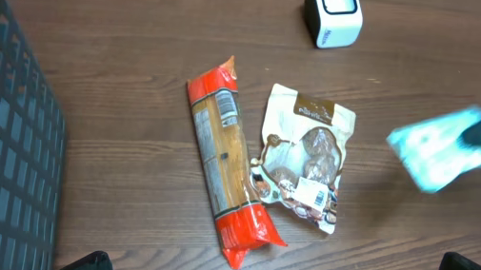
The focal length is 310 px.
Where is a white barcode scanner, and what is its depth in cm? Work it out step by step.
Position in the image: (332, 9)
Edges: (305, 18), (362, 18)
Size in pixels = 362 - 305 = 57 px
Actual size ≈ 11.0 cm
Distance from the camera = focal length × actual size / size in pixels = 310 × 11.0 / 57 = 59.8 cm
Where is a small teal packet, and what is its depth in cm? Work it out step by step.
Position in the image: (436, 157)
Edges: (433, 117), (461, 173)
Size in pixels = √((461 - 433)² + (173 - 117)²) = 63 px
Actual size ≈ 7.1 cm
Distance from the camera = focal length × actual size / size in pixels = 310 × 7.1 / 63 = 34.9 cm
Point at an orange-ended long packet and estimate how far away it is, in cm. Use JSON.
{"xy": [244, 223], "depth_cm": 38.9}
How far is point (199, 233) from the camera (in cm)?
42.4
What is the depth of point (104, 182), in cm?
42.7
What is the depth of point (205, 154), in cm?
44.4
